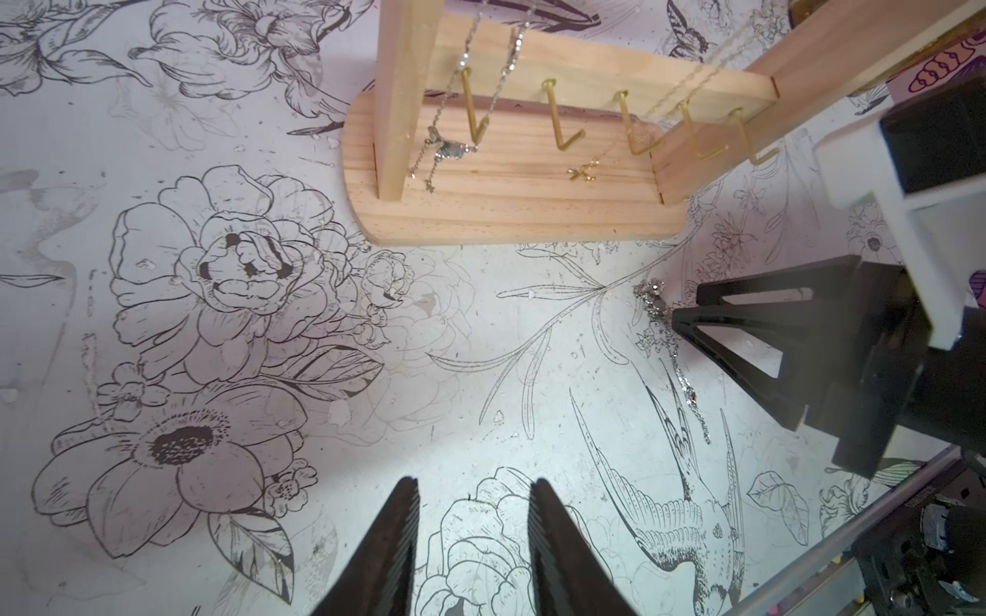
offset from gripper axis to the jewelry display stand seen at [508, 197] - 2 centimeters right, 4 centimeters up.
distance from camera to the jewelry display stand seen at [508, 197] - 23 centimeters.
